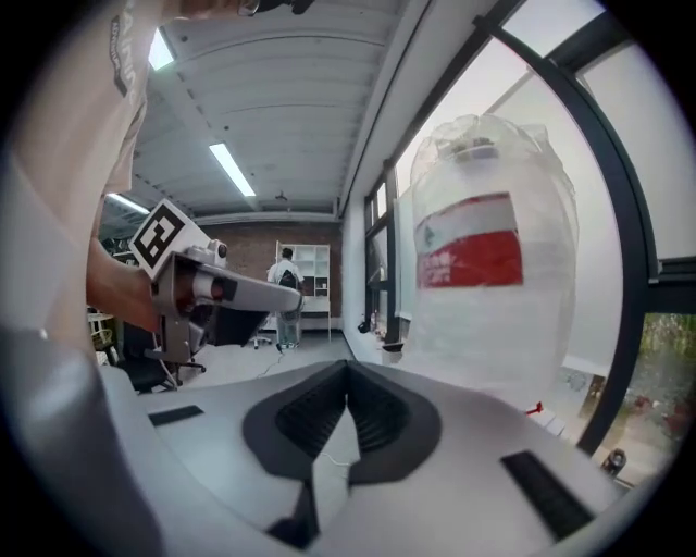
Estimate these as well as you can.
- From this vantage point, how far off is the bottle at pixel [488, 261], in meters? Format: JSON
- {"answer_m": 0.14}
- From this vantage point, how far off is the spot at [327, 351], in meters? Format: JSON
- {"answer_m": 2.56}
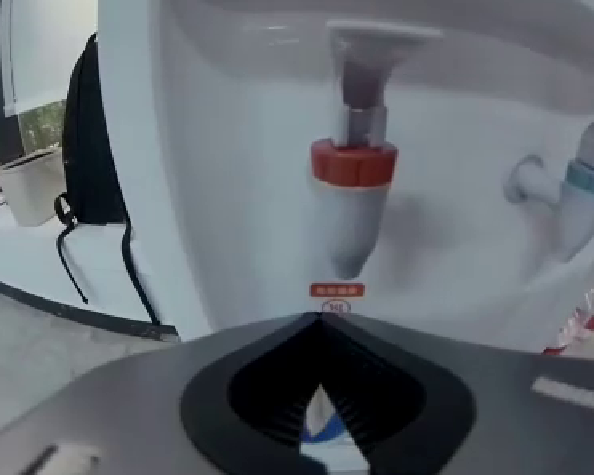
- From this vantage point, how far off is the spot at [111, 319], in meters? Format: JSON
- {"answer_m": 0.73}
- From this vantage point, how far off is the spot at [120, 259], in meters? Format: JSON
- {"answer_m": 0.60}
